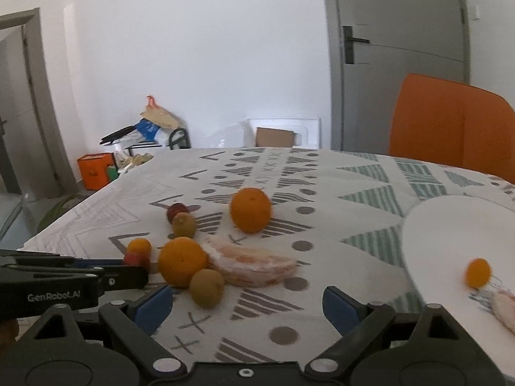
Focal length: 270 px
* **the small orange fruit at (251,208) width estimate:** 40 mm
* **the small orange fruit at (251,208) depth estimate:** 248 mm
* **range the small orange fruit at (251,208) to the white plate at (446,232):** 188 mm
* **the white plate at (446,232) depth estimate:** 195 mm
